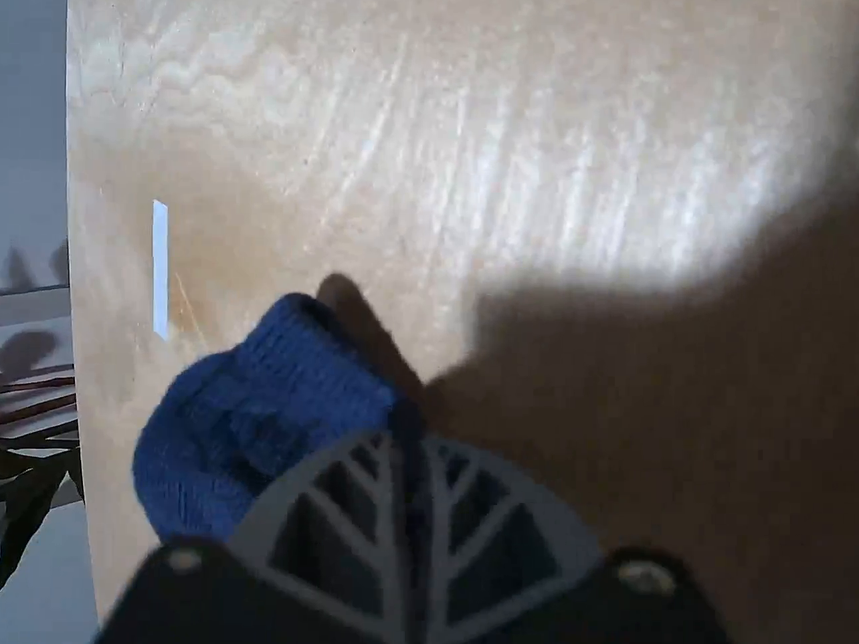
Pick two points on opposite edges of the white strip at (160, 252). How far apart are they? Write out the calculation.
Actual span ~ 4.5 cm
Endpoints: (160, 201), (161, 338)
Apparent span = sqrt((161 - 160)**2 + (338 - 201)**2) = 137 px
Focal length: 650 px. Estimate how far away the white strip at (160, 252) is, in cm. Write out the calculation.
Distance = focal length * actual span / apparent span = 650 * 4.5 / 137 = 21.4 cm
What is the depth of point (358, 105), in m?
0.122
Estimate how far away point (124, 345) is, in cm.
23.4
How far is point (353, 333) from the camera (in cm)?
12.4
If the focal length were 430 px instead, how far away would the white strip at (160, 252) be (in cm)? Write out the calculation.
Distance = focal length * actual span / apparent span = 430 * 4.5 / 137 = 14.1 cm
